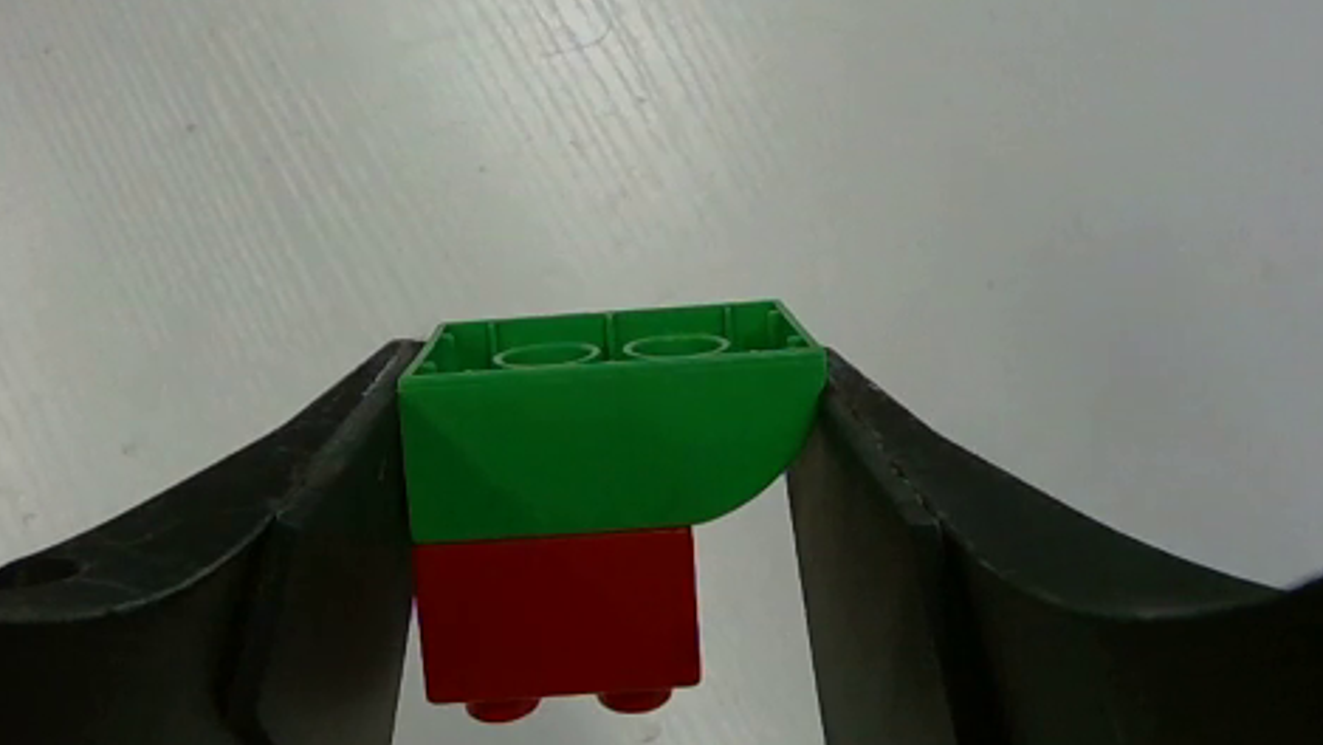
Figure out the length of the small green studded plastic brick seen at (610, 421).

45 millimeters

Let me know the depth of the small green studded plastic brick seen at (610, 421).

122 millimeters

